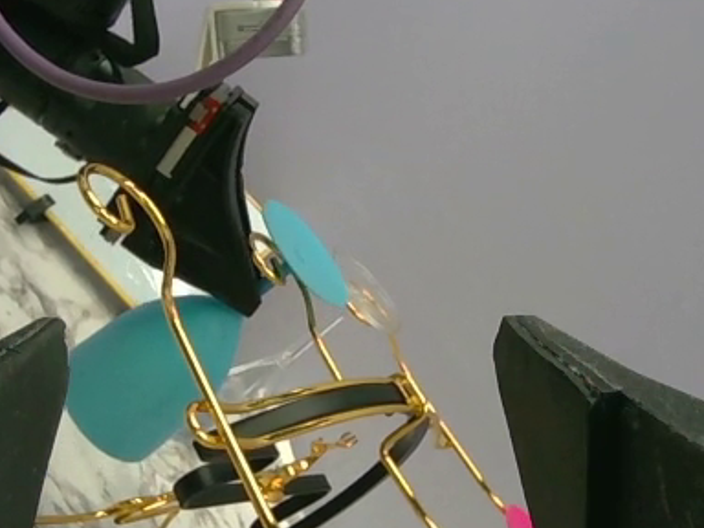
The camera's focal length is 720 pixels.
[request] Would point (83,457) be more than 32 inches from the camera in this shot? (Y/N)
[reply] N.
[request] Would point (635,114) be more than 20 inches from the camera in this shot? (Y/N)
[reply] Y.
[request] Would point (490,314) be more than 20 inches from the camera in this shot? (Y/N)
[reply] Y.
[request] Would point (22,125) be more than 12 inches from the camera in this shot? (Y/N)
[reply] Y.
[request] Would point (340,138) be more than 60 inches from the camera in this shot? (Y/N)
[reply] N.
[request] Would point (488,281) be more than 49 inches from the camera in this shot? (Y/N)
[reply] N.
